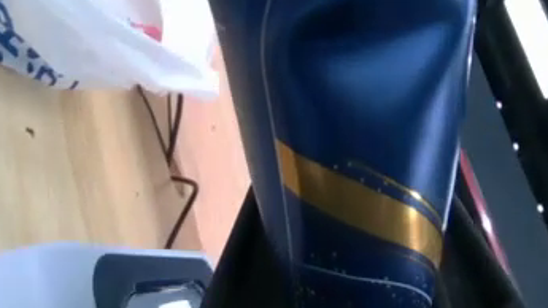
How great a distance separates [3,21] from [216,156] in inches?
14.04

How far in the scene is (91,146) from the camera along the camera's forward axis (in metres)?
0.323

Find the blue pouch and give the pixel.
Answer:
(340, 84)

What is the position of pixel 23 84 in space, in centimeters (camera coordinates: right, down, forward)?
(-12.1, -3.3, 26.1)

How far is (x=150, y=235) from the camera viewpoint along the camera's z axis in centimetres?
37.8

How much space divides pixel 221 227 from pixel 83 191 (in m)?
0.262

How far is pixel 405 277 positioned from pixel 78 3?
0.183 metres

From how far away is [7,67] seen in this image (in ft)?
0.820

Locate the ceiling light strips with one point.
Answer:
(532,29)

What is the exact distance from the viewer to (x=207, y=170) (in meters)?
0.560

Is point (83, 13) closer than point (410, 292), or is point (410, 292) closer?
point (410, 292)

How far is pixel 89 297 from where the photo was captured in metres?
0.123

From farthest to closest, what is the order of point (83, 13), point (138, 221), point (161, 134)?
point (161, 134) → point (138, 221) → point (83, 13)

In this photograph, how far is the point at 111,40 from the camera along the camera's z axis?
22.7cm

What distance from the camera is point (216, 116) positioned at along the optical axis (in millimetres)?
576

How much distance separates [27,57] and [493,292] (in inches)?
8.97

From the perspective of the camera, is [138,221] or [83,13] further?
[138,221]

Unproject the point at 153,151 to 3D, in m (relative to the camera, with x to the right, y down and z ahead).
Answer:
(-0.106, -0.001, 0.469)

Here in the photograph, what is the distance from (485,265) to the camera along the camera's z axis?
8.6cm
